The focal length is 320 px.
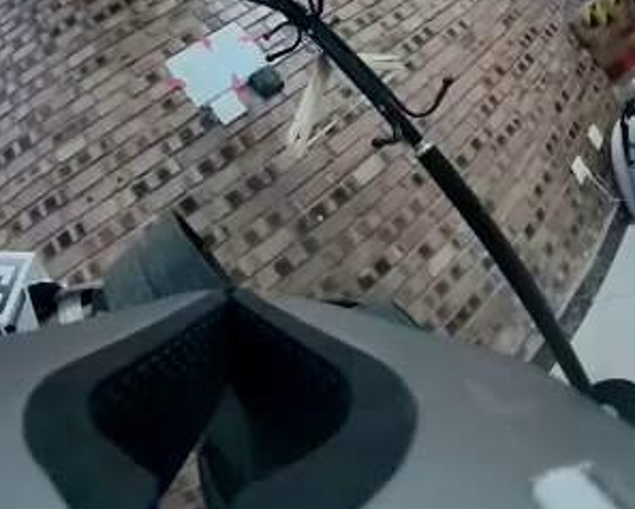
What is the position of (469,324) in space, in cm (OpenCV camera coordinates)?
(48.6, 23.9, 108.9)

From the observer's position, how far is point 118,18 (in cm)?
77.0

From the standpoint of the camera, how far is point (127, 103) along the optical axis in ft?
2.64

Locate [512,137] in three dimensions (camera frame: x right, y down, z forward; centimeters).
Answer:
(75.2, -38.0, 112.9)

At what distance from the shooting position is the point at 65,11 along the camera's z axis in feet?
2.33

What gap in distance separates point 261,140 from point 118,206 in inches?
18.78

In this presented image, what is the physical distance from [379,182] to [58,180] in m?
1.00

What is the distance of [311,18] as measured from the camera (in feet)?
1.96

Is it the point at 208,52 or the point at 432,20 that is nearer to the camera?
the point at 208,52

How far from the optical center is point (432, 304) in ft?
3.46

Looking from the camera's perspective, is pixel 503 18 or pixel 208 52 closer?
pixel 208 52

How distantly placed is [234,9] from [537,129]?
1274 mm

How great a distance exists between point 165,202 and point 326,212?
471 millimetres

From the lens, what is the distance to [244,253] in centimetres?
91.4

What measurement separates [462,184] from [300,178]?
1.481 ft

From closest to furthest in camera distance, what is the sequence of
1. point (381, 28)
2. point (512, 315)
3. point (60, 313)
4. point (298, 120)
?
1. point (60, 313)
2. point (298, 120)
3. point (381, 28)
4. point (512, 315)

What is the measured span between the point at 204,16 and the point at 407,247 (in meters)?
1.03

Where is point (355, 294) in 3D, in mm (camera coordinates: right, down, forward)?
(111, 115, 994)

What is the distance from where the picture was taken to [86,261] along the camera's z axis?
807 mm

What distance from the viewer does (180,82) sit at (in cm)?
84.3

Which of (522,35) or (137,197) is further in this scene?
(522,35)

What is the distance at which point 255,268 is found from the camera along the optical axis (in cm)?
92.3

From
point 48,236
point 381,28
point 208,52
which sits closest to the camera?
point 48,236
